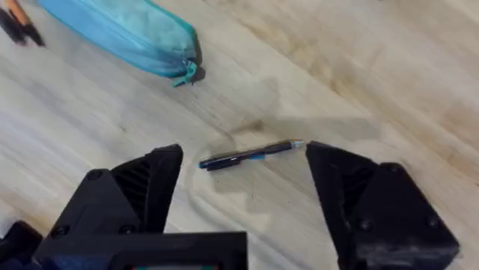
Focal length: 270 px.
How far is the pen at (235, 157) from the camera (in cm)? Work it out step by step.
True size: about 14.5 cm
Opposite edges: (198, 166), (301, 144)
Apparent size = sqrt((301 - 198)^2 + (166 - 144)^2) = 105 px
Depth = focal length * true size / apparent size = 270 * 14.5 / 105 = 37.3 cm
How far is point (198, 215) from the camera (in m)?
0.385
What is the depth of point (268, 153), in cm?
37.1
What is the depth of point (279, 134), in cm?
37.6
